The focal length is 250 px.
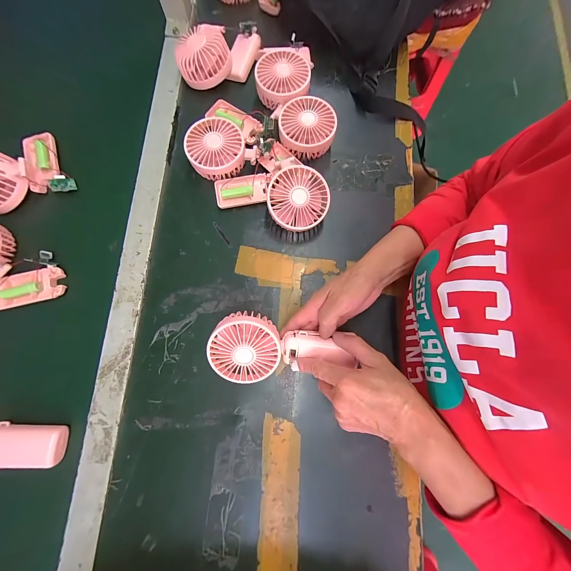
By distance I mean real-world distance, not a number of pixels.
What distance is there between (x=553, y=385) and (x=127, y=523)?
45.3 centimetres

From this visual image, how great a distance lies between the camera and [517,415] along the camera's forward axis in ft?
0.56

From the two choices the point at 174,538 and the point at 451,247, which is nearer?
the point at 451,247

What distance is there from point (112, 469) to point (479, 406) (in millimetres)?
416

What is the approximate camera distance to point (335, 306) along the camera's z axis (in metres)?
0.27

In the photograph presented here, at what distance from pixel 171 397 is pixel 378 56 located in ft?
2.11

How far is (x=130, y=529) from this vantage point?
0.987 feet

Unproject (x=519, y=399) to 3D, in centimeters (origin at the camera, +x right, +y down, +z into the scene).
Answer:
(16.0, 7.8, 16.8)

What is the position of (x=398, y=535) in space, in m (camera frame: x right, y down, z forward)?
(0.141, 0.311, 0.305)

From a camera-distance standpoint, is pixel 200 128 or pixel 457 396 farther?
pixel 200 128

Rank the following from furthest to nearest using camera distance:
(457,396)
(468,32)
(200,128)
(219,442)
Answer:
(468,32), (200,128), (219,442), (457,396)

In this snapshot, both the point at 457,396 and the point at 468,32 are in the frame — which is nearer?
the point at 457,396

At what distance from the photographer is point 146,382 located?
335 millimetres

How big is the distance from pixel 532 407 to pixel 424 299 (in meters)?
0.11

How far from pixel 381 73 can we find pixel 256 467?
65.2cm

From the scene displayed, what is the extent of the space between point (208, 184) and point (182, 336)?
0.24 meters

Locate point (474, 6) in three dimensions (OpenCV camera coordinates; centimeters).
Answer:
(57.7, -85.1, 75.0)

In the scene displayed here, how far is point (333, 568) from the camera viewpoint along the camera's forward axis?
0.987 feet

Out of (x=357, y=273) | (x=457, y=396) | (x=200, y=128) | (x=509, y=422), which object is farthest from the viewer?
(x=200, y=128)

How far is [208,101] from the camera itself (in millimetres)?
421

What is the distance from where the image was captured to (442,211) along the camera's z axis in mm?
313

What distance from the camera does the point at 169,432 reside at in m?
0.32

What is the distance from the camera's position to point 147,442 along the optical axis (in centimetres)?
32.0
